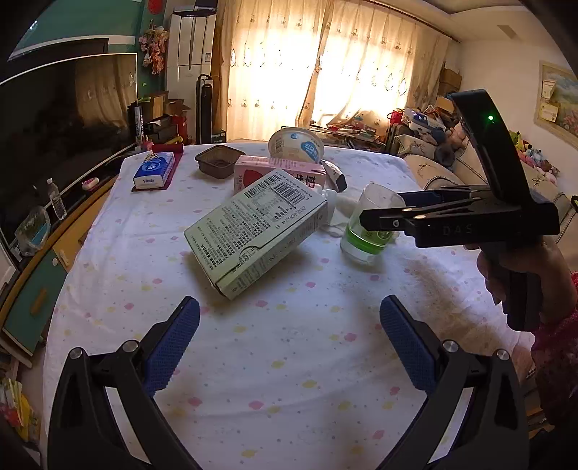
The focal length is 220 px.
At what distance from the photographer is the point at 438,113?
6.393 ft

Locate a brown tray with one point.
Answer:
[216,162]

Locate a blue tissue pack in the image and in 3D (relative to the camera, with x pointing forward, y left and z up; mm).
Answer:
(154, 170), at (289, 205, 105)

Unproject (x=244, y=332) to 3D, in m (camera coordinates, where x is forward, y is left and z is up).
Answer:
(0.157, 0.032, -0.072)

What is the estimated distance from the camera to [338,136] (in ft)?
7.771

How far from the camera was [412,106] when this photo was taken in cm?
220.0

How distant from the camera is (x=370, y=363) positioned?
0.144m

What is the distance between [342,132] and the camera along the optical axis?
2.366 meters

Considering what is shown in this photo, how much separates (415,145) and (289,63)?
5.633 ft

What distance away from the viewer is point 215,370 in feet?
0.427

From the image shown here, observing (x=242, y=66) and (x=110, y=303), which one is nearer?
(x=110, y=303)

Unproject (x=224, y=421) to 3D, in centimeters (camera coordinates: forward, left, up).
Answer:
(10.2, 4.0, -11.7)

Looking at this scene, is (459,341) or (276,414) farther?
(459,341)

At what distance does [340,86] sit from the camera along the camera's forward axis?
2.205 m

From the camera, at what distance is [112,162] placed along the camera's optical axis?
1.197 m

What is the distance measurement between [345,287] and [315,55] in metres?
2.842

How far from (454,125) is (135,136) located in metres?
3.267

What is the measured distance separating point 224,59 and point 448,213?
2984 millimetres

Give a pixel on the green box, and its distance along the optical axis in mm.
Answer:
[253,231], 179 mm

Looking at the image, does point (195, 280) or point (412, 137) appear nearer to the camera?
point (195, 280)
